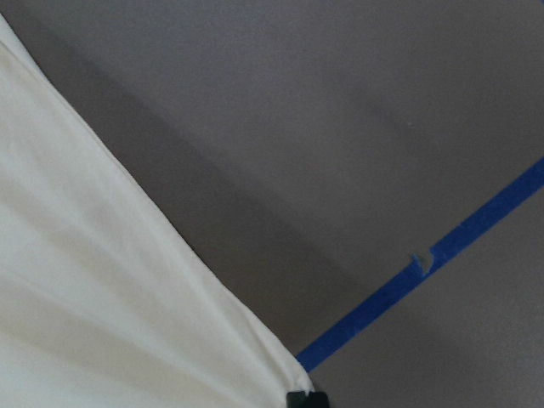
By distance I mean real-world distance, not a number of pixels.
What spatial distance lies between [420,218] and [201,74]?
0.427 feet

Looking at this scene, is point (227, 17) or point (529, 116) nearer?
point (529, 116)

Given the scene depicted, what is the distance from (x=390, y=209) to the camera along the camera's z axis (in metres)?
0.188

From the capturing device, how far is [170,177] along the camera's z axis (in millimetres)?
203

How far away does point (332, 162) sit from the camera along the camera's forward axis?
0.192m

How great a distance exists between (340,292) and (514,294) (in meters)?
0.079

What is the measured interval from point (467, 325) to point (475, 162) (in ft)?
0.248

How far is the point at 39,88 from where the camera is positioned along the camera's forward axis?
8.34 inches

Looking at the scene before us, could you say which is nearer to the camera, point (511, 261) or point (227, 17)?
point (511, 261)

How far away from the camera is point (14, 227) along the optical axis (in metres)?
0.205

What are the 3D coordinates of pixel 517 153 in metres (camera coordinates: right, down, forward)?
(0.113, -0.023, 0.181)

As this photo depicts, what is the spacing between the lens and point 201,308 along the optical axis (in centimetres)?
18.3

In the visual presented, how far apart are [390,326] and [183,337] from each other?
98 mm

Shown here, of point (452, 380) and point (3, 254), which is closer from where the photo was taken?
point (452, 380)

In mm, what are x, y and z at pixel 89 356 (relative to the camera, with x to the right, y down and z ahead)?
(-91, 76, 194)

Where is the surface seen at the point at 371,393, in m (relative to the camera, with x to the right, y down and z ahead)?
(0.046, 0.090, 0.186)

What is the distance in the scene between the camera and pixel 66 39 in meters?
0.213

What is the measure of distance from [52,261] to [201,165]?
90mm

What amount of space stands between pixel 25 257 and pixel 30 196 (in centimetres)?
3.2

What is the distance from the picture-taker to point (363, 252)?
189 millimetres

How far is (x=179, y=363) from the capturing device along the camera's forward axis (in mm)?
183
